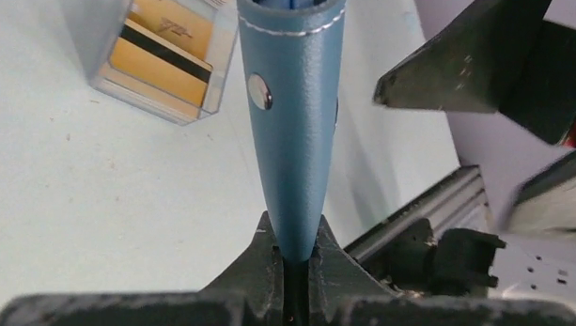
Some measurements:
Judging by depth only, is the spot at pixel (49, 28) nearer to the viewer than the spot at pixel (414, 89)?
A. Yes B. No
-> B.
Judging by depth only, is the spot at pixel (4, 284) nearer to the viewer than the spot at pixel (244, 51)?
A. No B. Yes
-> A.
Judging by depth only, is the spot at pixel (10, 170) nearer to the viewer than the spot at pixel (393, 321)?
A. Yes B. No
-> B.
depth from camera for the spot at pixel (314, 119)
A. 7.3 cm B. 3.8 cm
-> A.
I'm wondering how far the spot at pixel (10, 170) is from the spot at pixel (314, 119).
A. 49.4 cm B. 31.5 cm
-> B.
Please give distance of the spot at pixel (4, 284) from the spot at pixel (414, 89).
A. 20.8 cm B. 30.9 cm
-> B.
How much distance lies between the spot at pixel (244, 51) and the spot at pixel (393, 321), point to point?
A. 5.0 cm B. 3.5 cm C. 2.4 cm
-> A.
